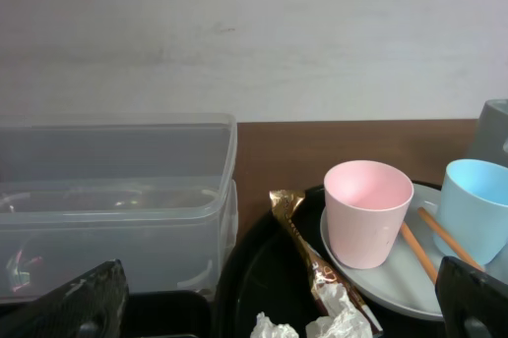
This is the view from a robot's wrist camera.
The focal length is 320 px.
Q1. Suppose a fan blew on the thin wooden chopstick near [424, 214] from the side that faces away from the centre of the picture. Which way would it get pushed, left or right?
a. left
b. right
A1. a. left

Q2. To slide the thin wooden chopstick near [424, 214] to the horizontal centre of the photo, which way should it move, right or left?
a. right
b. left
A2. b. left

